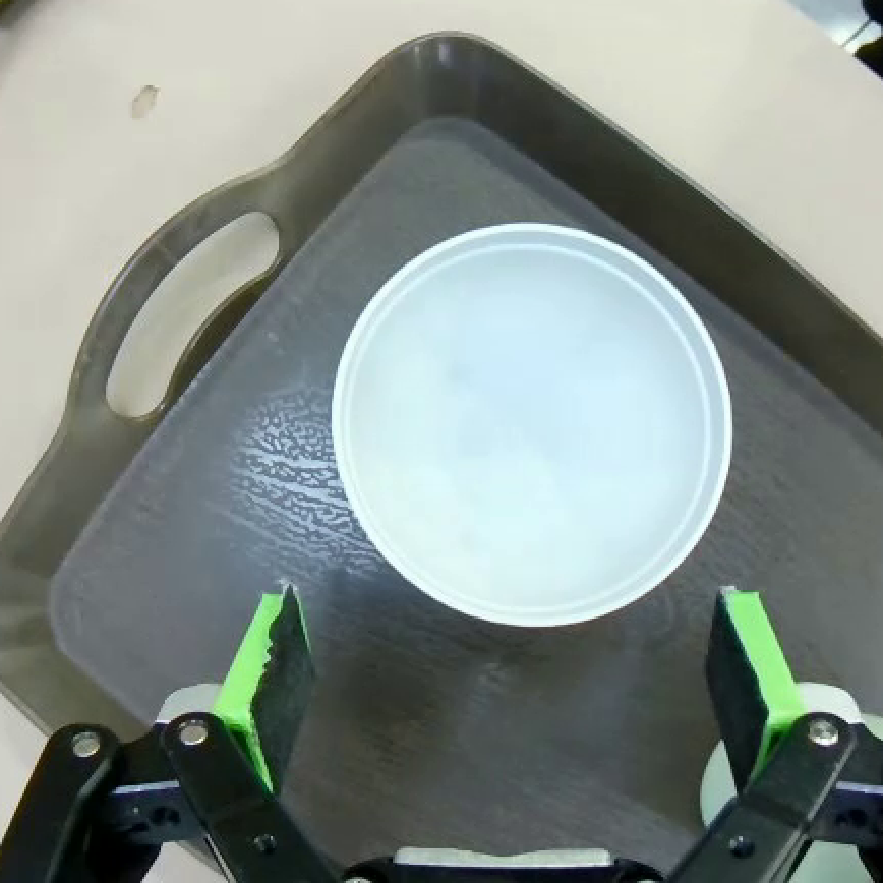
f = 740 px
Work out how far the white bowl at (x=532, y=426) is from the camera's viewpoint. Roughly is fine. Maybe 25 cm.
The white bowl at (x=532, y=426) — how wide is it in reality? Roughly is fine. It's about 11 cm across.
